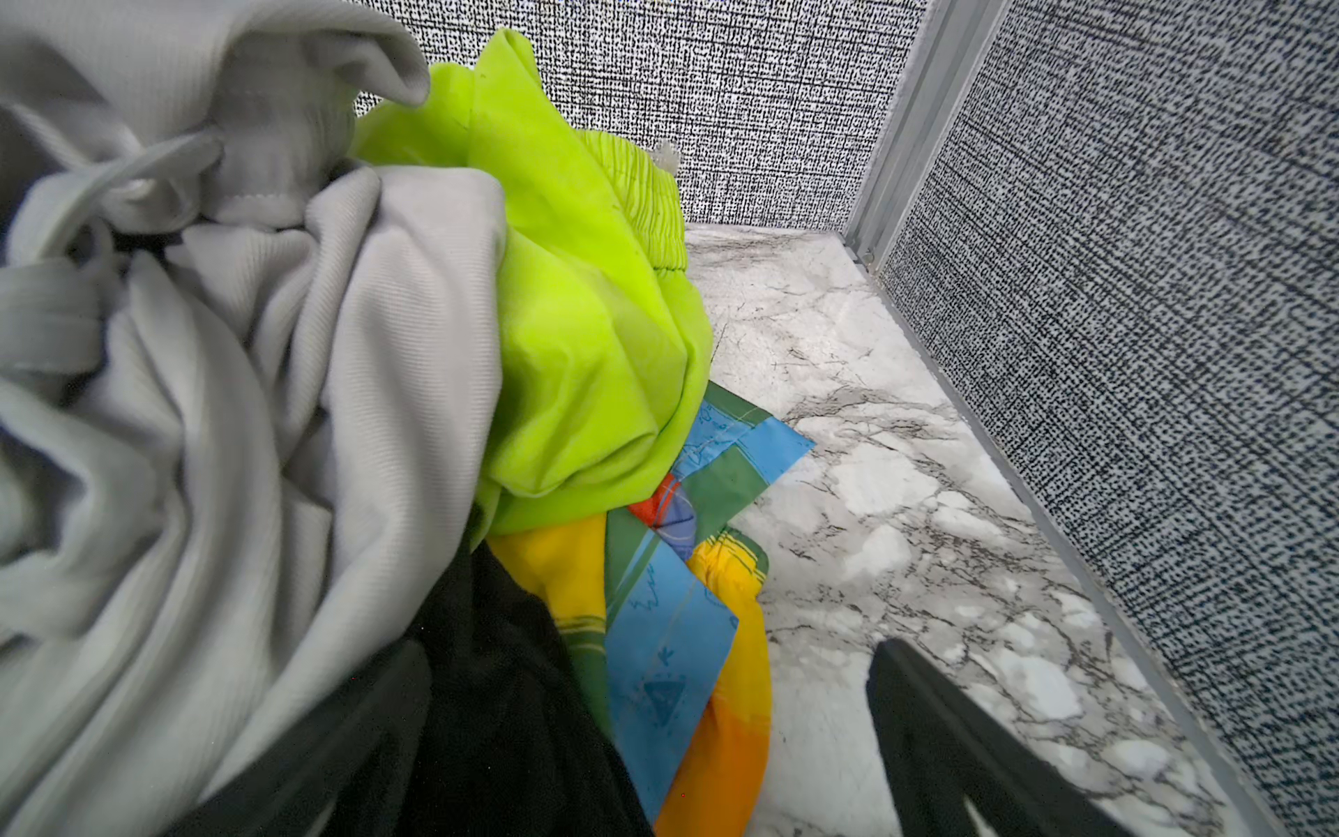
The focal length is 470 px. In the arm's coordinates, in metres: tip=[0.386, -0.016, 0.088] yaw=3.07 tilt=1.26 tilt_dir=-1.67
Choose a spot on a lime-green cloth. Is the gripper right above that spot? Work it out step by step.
Lime-green cloth: at (602, 318)
Where the gripper would land: (623, 753)
Gap right in the image ≈ -0.014 m
Gap up in the image ≈ 0.076 m
Image right, in the arm's axes = (cos(yaw), sin(yaw)) = (cos(3.07), sin(3.07)) = (-0.997, 0.072)
Image up, in the arm's axes = (-sin(yaw), cos(yaw)) = (-0.072, -0.997)
Move = gap right * image right + gap up * image up = -0.014 * (-0.997, 0.072) + 0.076 * (-0.072, -0.997) = (0.008, -0.077) m
Target = tip + move = (0.386, -0.016) + (0.008, -0.077) = (0.394, -0.093) m
Distance to move = sqrt(0.008^2 + (-0.077)^2) = 0.077 m
Lined up (within 0.02 m)? 0.077 >= 0.02, so no
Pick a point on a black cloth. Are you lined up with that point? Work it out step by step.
Black cloth: at (518, 768)
Where the gripper would land: (623, 753)
Gap right in the image ≈ -0.026 m
Gap up in the image ≈ -0.011 m
Image right, in the arm's axes = (cos(yaw), sin(yaw)) = (cos(3.07), sin(3.07)) = (-0.997, 0.072)
Image up, in the arm's axes = (-sin(yaw), cos(yaw)) = (-0.072, -0.997)
Move = gap right * image right + gap up * image up = -0.026 * (-0.997, 0.072) + (-0.011) * (-0.072, -0.997) = (0.027, 0.009) m
Target = tip + move = (0.386, -0.016) + (0.027, 0.009) = (0.413, -0.007) m
Distance to move = sqrt(0.027^2 + 0.009^2) = 0.028 m
Lined up (within 0.02 m)? 0.028 >= 0.02, so no
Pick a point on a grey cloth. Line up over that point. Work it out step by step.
Grey cloth: at (248, 385)
Where the gripper would land: (623, 753)
Gap right in the image ≈ -0.082 m
Gap up in the image ≈ 0.036 m
Image right, in the arm's axes = (cos(yaw), sin(yaw)) = (cos(3.07), sin(3.07)) = (-0.997, 0.072)
Image up, in the arm's axes = (-sin(yaw), cos(yaw)) = (-0.072, -0.997)
Move = gap right * image right + gap up * image up = -0.082 * (-0.997, 0.072) + 0.036 * (-0.072, -0.997) = (0.079, -0.042) m
Target = tip + move = (0.386, -0.016) + (0.079, -0.042) = (0.465, -0.058) m
Distance to move = sqrt(0.079^2 + (-0.042)^2) = 0.089 m
Lined up already (within 0.02 m)? 0.089 >= 0.02, so no
